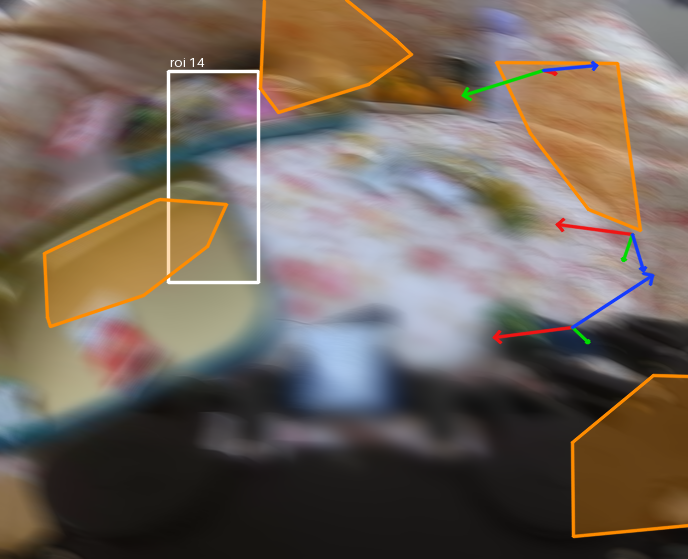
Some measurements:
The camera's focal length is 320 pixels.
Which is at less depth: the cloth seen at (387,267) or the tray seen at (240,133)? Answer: cloth
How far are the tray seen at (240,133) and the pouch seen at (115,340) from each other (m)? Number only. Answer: 0.252
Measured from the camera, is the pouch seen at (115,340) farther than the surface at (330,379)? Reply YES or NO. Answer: YES.
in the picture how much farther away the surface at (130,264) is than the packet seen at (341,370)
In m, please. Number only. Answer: 0.102
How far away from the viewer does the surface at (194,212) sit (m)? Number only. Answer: 0.270
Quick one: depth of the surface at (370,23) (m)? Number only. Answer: 0.379
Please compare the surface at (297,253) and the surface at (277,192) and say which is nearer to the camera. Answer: surface at (297,253)
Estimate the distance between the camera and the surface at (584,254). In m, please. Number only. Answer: 0.277
